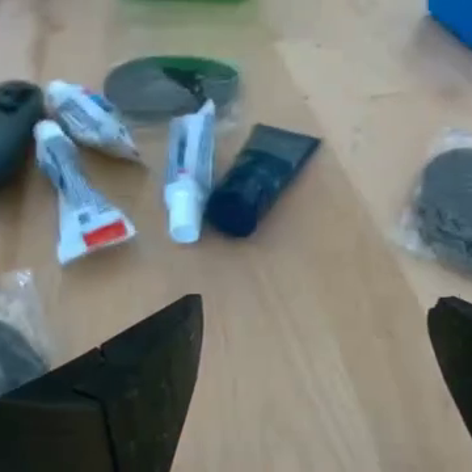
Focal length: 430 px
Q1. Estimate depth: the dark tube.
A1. Roughly 8.7 inches from the viewpoint.

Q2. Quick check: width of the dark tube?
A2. Looks like 1.2 inches.

